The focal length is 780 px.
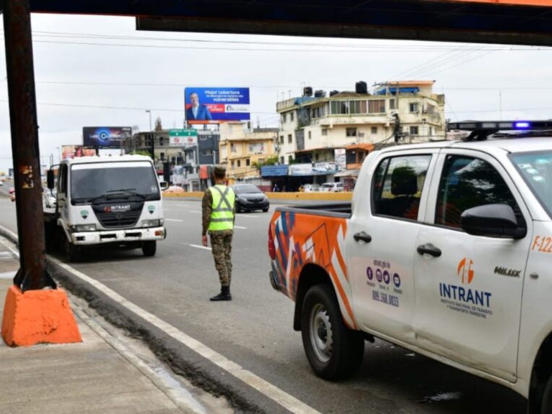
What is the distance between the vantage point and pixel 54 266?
16.9 metres

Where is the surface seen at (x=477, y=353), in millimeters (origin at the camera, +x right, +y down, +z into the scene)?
(1202, 877, 4672)

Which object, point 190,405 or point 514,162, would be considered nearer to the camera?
point 514,162

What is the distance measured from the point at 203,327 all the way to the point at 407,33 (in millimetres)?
15981

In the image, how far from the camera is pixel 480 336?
463cm

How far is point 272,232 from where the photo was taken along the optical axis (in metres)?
7.57

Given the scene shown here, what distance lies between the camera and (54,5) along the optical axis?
1879cm

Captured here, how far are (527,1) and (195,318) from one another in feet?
46.4

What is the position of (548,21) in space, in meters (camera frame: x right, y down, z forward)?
(8.25, -5.61, 23.78)

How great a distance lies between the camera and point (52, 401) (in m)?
5.99

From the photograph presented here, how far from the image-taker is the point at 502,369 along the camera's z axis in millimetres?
4490

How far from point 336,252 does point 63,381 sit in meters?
2.55

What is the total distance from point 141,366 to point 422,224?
10.5 feet

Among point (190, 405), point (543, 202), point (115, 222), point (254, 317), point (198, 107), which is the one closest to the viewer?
point (543, 202)

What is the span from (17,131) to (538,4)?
1573 centimetres

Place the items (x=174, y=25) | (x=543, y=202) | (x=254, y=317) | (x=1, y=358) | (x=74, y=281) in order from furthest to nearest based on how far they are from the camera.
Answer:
(x=174, y=25) > (x=74, y=281) > (x=254, y=317) > (x=1, y=358) > (x=543, y=202)

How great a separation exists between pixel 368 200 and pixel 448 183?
0.92 meters

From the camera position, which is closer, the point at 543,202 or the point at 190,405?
the point at 543,202

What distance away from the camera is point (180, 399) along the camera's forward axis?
617cm

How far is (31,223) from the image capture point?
8.26m

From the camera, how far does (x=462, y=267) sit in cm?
478

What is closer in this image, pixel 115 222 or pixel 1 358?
pixel 1 358

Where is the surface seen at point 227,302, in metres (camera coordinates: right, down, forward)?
(-0.68, 1.33, 10.92)
